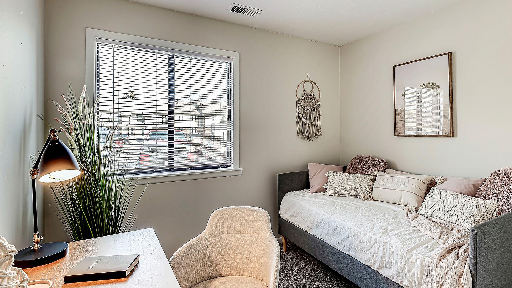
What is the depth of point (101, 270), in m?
1.270
